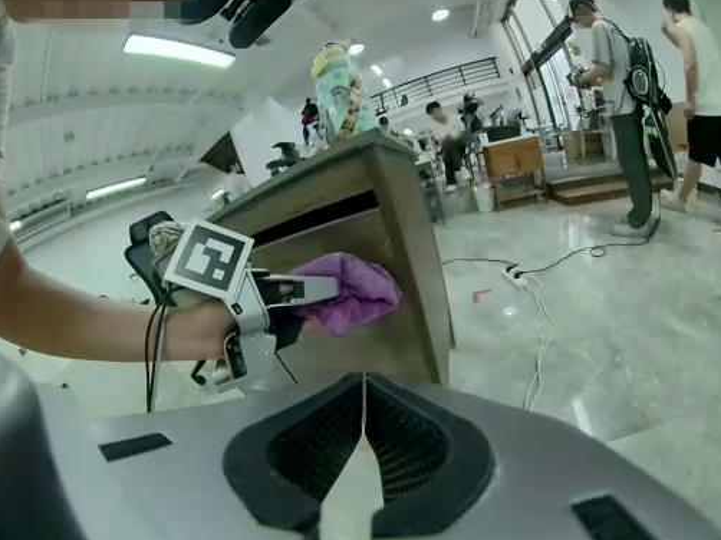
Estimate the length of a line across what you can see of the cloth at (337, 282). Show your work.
True size ≈ 10.7 cm
Endpoints: (325, 255), (357, 326)
Size in pixels = sqrt((357 - 325)^2 + (326 - 255)^2) = 78 px
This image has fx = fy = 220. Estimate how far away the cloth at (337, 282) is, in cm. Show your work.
Depth = focal length * true size / size in pixels = 220 * 10.7 / 78 = 30.2 cm
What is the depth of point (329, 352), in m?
0.43
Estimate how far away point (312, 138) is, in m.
0.63
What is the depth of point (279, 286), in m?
0.22
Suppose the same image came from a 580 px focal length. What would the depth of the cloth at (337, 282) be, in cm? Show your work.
Depth = focal length * true size / size in pixels = 580 * 10.7 / 78 = 79.6 cm
